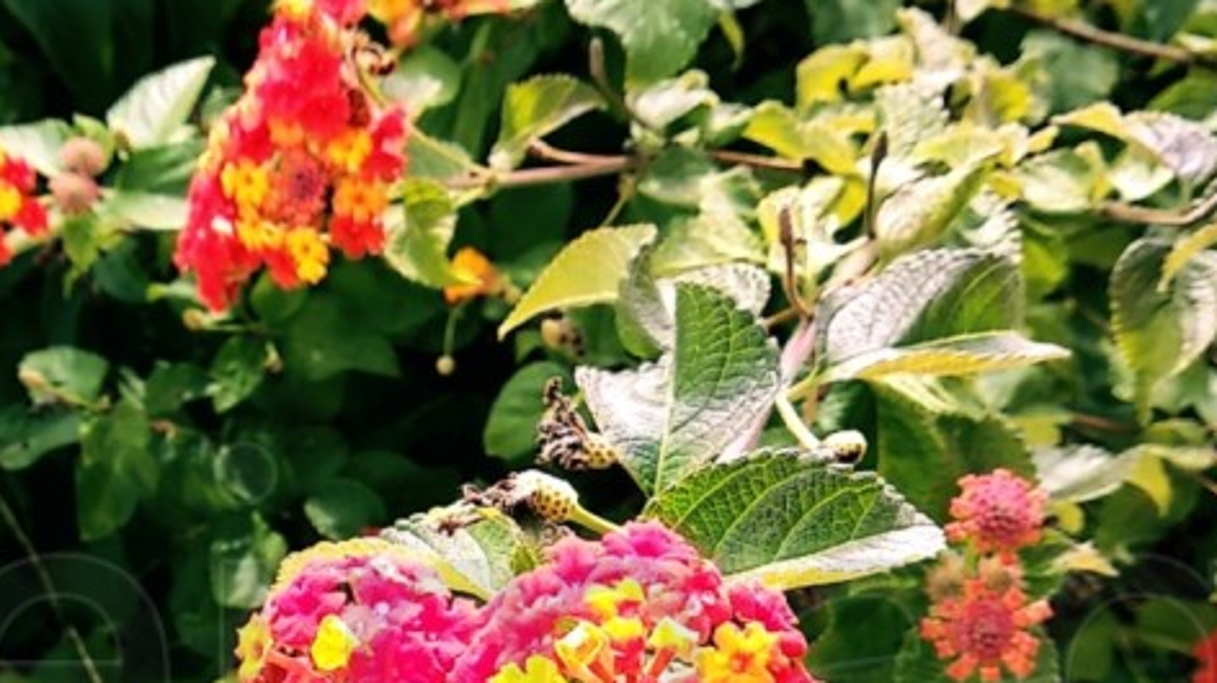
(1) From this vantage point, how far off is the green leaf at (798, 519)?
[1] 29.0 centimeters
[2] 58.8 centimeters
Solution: [1] 29.0 centimeters
